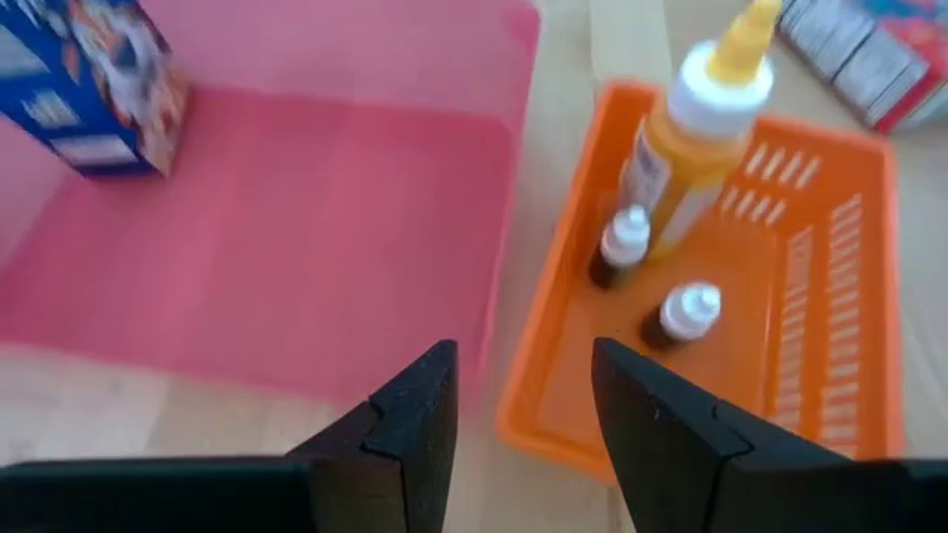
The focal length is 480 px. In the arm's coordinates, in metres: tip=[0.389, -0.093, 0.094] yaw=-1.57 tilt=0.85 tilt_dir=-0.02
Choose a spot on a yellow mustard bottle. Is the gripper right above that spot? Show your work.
Yellow mustard bottle: pixel (696, 125)
Spot straight below the gripper: (510, 395)
Offset right in the image ≈ 0.057 m
Offset up in the image ≈ 0.073 m
Image right, in the arm's axes = (cos(yaw), sin(yaw)) = (cos(-1.57), sin(-1.57)) = (0.001, -1.000)
Image up, in the arm's axes = (-sin(yaw), cos(yaw)) = (1.000, 0.001)
Move = offset right × image right + offset up × image up = 0.057 × (0.001, -1.000) + 0.073 × (1.000, 0.001) = (0.073, -0.057) m
Goal = tip + move = (0.389, -0.093) + (0.073, -0.057) = (0.462, -0.150) m
Length of the move = √(0.073² + (-0.057)²) = 0.093 m
Lined up (within 0.02 m)? 0.093 ≥ 0.02, so no
